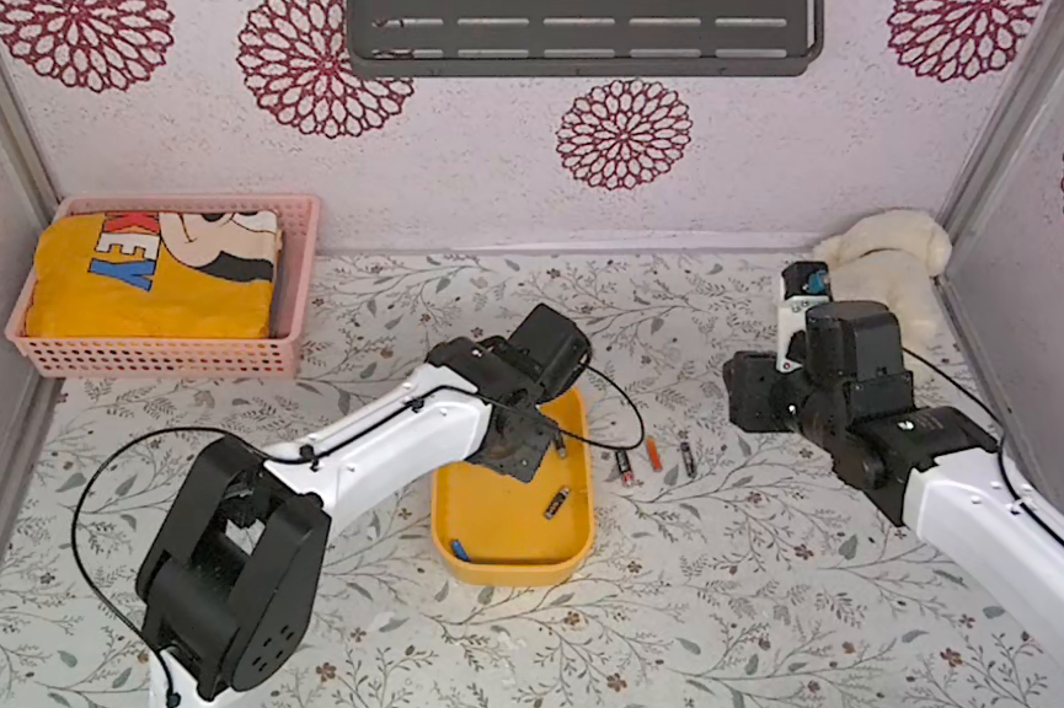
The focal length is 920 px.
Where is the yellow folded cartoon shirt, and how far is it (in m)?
(212, 273), 1.128 m
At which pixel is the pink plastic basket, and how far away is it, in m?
(116, 284), 1.092 m
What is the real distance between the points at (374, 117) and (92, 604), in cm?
63.6
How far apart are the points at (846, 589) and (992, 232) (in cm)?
56.8
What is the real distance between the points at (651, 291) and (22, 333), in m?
0.774
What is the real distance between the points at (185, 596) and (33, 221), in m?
0.812
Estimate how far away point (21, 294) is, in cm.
109.2
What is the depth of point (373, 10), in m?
0.949
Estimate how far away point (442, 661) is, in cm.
89.1
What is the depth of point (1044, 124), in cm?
107.9
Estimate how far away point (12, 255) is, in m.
1.105
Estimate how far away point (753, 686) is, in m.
0.877
